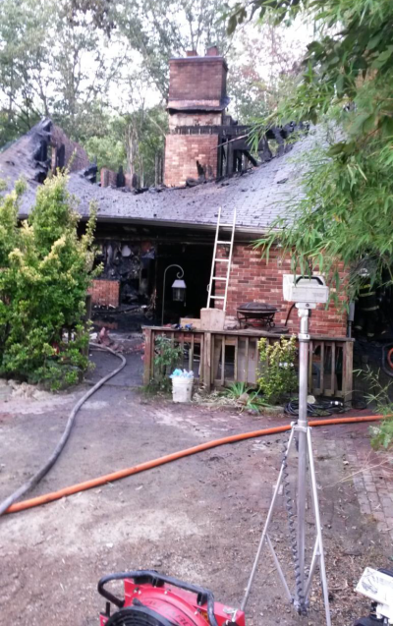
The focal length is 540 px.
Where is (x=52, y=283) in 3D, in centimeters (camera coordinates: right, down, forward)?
(-190, -39, 708)

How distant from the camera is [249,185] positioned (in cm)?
1199

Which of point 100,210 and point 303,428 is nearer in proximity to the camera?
point 303,428

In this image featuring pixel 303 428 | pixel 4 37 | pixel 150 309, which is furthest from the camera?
pixel 4 37

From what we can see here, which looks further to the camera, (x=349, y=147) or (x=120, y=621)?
(x=349, y=147)

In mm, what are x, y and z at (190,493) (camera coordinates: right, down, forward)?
(-48, 1357, 4031)

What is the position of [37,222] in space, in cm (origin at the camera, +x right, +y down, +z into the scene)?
(-211, -120, 713)

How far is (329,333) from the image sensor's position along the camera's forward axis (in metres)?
8.96

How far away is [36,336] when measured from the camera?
22.8ft

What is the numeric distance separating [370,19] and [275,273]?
691cm

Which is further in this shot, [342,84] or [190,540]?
[190,540]

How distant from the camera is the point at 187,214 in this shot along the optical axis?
10.5 metres

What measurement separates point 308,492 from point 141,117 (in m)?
29.6

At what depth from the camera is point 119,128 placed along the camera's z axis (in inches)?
1265

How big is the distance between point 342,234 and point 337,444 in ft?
10.1

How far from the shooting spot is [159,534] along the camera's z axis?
3.37 meters

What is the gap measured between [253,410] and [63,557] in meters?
3.82

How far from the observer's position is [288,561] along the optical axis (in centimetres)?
310

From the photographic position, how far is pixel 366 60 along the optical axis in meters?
2.68

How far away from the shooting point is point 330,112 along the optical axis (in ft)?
9.84

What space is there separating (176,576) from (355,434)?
3428 millimetres

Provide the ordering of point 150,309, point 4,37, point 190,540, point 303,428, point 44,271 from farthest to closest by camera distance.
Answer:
point 4,37 → point 150,309 → point 44,271 → point 190,540 → point 303,428

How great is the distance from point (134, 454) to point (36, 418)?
1653mm
